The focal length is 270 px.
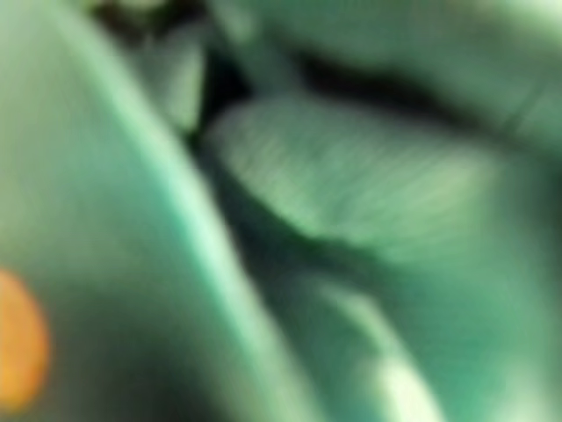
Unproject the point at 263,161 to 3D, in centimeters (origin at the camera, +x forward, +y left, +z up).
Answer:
(7.1, 0.6, 1.7)

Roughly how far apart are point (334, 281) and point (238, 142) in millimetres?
45

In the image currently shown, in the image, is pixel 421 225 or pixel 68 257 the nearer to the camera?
pixel 421 225

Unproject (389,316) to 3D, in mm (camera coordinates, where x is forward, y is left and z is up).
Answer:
(74, -27, -24)

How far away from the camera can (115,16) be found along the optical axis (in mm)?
91

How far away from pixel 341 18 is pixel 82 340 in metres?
0.132

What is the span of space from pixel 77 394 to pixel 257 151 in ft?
0.333

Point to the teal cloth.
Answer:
(350, 177)

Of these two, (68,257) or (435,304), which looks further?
(68,257)

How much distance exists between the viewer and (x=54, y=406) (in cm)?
9.2

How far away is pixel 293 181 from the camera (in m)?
0.072

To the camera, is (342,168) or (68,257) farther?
(68,257)

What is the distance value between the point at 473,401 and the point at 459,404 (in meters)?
0.013

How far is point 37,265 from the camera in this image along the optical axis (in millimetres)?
98

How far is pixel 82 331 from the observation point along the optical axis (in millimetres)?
96

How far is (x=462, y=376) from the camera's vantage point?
7.5cm

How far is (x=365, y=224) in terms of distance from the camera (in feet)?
0.234

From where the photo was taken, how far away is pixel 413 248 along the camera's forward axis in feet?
0.233
